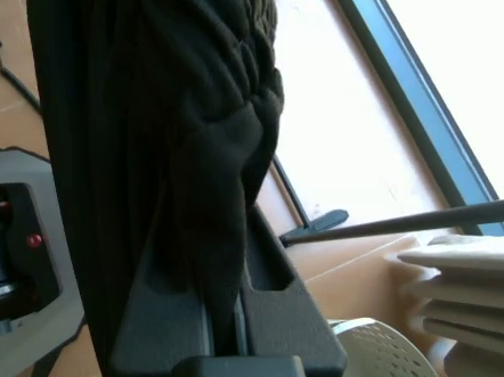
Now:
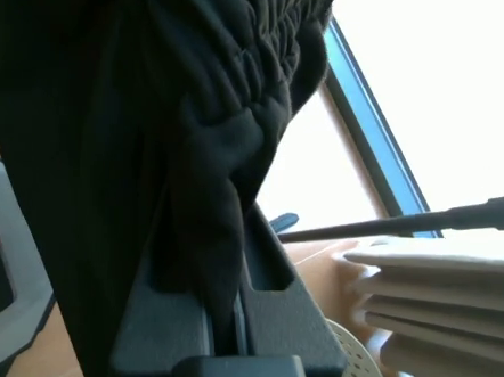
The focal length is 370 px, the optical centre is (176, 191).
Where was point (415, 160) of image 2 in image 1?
[482, 151]
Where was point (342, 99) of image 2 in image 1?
[394, 89]
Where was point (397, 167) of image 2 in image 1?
[460, 158]
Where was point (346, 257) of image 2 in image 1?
[400, 258]
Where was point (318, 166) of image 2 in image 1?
[368, 161]
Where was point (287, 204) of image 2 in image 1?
[335, 201]
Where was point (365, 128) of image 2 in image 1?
[421, 118]
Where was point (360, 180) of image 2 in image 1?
[416, 174]
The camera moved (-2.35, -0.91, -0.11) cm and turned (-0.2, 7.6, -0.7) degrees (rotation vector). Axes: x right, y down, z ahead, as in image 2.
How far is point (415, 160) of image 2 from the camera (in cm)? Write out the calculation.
Match in image 1: (482, 151)
Lens distortion: small
Corrected for the turn = (482, 151) rotated by (0.2, -7.6, 0.7) degrees = (408, 157)
Parallax in x = 408 - 415 = -7 px, too small to triangulate
Depth by eye ≈ 126.2 cm
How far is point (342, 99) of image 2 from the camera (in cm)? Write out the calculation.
Match in image 1: (394, 89)
Lens distortion: small
Corrected for the turn = (394, 89) rotated by (0.2, -7.6, 0.7) degrees = (334, 96)
Parallax in x = 334 - 342 = -8 px, too small to triangulate
Depth by eye ≈ 118.5 cm
